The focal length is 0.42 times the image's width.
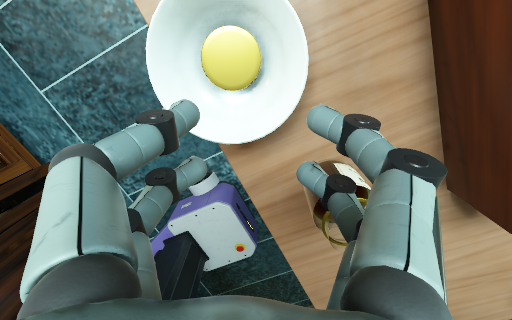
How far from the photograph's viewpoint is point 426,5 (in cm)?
23.0

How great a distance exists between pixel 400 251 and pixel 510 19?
8.86 inches

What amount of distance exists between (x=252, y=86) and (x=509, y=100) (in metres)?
0.223

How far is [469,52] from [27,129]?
155.1 cm

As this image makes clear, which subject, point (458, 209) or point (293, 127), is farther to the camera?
point (458, 209)

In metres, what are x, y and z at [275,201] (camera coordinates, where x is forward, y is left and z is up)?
(0.329, -0.028, -0.060)

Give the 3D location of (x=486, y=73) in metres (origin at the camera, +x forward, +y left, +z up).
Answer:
(0.196, -0.197, 0.074)

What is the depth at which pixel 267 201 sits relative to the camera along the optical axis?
329 millimetres

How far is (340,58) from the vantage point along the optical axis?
251 millimetres

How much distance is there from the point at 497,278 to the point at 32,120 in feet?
5.409

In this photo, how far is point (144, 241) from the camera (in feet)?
0.306

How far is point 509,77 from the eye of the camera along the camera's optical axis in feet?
0.586

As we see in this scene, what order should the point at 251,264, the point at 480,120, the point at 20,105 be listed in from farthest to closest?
the point at 251,264
the point at 20,105
the point at 480,120

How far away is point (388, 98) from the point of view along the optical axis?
0.268m

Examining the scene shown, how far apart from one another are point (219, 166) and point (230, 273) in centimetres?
76.2

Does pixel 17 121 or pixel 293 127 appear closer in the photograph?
pixel 293 127

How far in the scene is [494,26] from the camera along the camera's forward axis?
0.175m

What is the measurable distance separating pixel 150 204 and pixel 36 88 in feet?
4.359

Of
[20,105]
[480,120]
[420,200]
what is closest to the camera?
[420,200]

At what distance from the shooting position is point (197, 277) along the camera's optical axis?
0.949 m

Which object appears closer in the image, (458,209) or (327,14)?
(327,14)

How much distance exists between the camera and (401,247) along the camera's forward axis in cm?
4.7

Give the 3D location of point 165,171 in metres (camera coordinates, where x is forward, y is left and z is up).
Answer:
(0.127, 0.050, -0.006)
